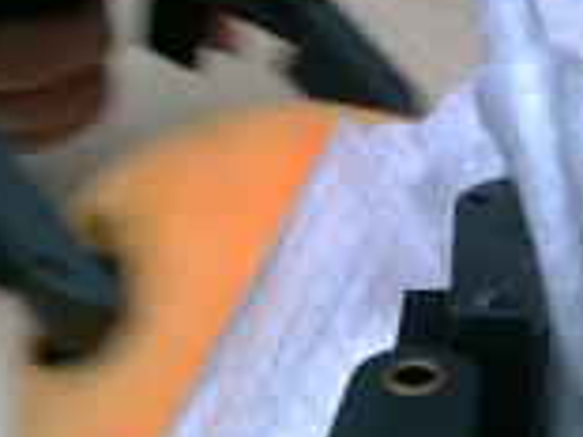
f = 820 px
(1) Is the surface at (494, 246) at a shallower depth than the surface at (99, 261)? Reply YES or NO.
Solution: YES
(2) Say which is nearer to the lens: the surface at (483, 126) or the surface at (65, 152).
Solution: surface at (483, 126)
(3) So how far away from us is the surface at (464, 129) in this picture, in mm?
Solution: 118
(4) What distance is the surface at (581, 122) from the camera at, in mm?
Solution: 103
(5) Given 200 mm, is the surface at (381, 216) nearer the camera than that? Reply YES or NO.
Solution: YES
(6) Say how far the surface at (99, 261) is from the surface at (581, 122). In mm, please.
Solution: 81
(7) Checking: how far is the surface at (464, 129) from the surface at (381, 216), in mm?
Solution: 18
